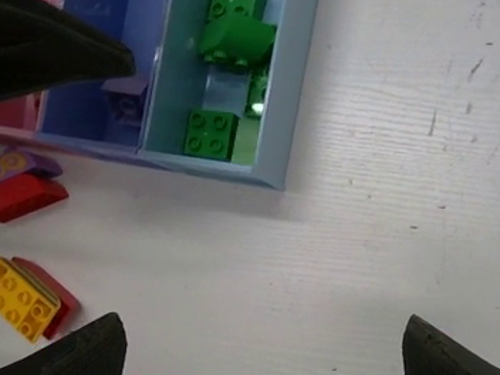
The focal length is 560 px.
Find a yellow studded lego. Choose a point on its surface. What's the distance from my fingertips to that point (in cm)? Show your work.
Where the fingertips would meet: pixel (262, 327), depth ≈ 14.9 cm
Yellow studded lego: pixel (27, 307), depth ≈ 39.4 cm
Ahead = object depth - fingertip depth = 39.4 - 14.9 = 24.5 cm
Right of the fingertips ≈ -17.7 cm
Down from the fingertips ≈ 1.3 cm
Straight-line distance = sqrt(ahead^2 + right^2 + down^2) = sqrt(24.5^2 + (-17.7)^2 + 1.3^2) = 30.3 cm
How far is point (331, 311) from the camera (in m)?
0.380
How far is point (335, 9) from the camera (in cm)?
38.4
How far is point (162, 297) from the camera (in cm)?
41.0
